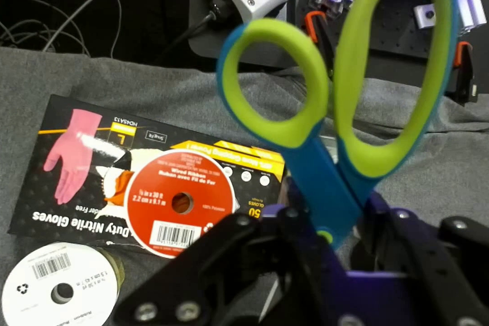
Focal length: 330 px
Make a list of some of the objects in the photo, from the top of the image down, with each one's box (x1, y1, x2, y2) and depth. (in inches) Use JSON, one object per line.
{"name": "black and orange clamp", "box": [305, 10, 336, 77], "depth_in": 17.8}
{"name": "black and orange clamp", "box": [446, 42, 478, 105], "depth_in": 20.9}

